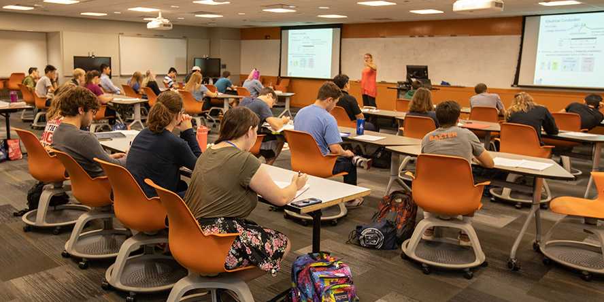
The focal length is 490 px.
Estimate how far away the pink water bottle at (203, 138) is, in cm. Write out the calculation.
Edges: (202, 125), (201, 152)
Actual span parallel to the image plane: about 20.6 cm
Span in pixels = sqrt((202 - 201)^2 + (152 - 125)^2) = 27 px
Depth = focal length * actual span / span in pixels = 490 * 20.6 / 27 = 373.9 cm
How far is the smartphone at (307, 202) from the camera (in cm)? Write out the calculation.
Edges: (290, 205), (320, 199)
Actual span parallel to the image plane: about 15.8 cm
Span in pixels = sqrt((320 - 290)^2 + (205 - 199)^2) = 31 px
Depth = focal length * actual span / span in pixels = 490 * 15.8 / 31 = 249.7 cm
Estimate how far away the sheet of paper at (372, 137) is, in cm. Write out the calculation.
Edges: (356, 135), (383, 138)
Actual span parallel to the image plane: about 27.0 cm
Span in pixels = sqrt((383 - 356)^2 + (138 - 135)^2) = 27 px
Depth = focal length * actual span / span in pixels = 490 * 27.0 / 27 = 490.0 cm
